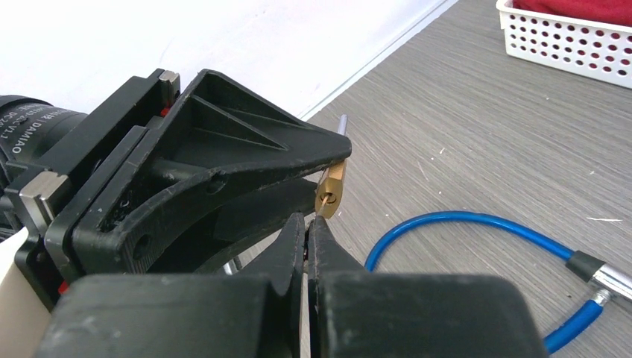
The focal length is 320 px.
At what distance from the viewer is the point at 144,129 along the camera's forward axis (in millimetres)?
110

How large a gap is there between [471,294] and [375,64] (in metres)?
0.66

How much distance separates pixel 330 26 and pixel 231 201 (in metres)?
0.57

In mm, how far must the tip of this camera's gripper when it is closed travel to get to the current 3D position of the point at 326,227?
26

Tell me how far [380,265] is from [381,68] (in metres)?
0.38

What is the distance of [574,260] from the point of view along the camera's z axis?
0.961 ft

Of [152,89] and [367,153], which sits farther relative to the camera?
[367,153]

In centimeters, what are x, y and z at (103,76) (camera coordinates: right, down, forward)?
(-33.1, -17.0, 50.8)

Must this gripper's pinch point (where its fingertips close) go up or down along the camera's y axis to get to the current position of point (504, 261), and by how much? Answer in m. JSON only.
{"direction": "down", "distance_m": 0.064}

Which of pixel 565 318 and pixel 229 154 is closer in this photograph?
pixel 229 154

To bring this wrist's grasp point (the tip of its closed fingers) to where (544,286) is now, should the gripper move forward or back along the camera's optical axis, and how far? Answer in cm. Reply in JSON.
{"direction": "forward", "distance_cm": 16.0}

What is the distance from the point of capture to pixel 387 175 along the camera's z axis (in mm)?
463

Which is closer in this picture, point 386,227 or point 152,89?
point 152,89

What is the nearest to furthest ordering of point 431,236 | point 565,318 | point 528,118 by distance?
1. point 565,318
2. point 431,236
3. point 528,118

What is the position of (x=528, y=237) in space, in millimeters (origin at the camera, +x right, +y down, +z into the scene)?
(222, 56, 328)

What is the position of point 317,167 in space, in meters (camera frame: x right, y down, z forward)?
(0.002, -0.007, 0.150)

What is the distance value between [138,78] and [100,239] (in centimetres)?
8.2

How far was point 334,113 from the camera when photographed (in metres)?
0.59

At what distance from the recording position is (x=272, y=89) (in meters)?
0.65

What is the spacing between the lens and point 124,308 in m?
0.03

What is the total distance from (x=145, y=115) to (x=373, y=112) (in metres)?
0.46

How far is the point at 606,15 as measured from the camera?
1.130ft

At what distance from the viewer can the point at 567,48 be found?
39.6 cm

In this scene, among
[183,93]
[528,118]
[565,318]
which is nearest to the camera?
[183,93]

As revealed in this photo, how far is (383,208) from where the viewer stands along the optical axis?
438 millimetres

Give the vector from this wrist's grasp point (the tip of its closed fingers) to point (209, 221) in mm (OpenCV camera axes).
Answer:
(-45, 0, 2)

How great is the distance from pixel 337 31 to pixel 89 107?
46.7cm
